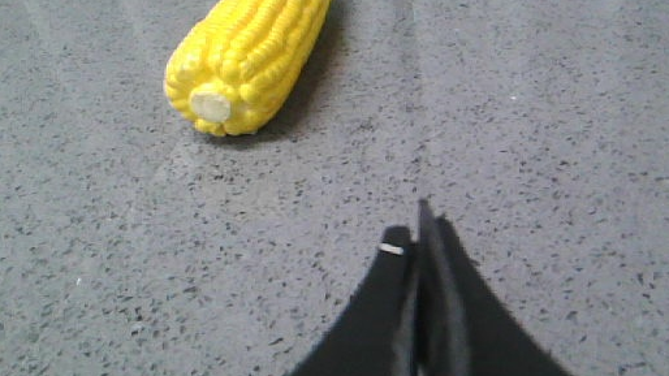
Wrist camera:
(1) What direction, left or right, puts the gripper in line with the corn cob?
Solution: left
(2) how much further does the gripper need to advance to be level with the corn cob
Give it in inches.
Solution: about 5.8 in
